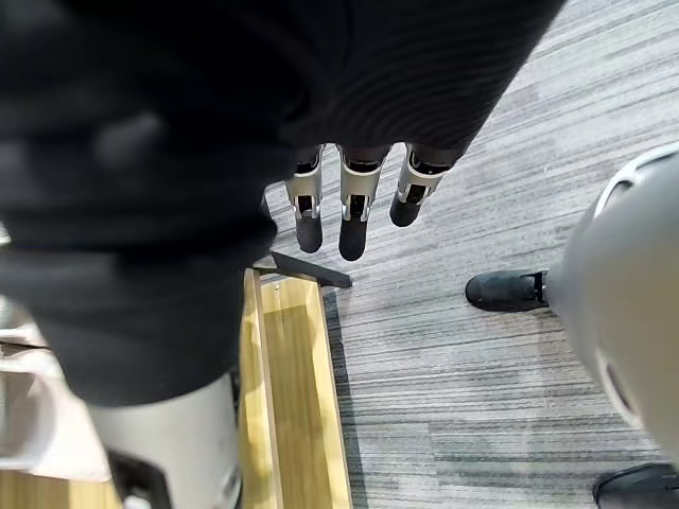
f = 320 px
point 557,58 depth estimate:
52.9 cm
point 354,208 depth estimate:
15.6 cm
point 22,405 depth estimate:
26.6 cm
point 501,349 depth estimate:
52.0 cm
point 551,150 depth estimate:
51.8 cm
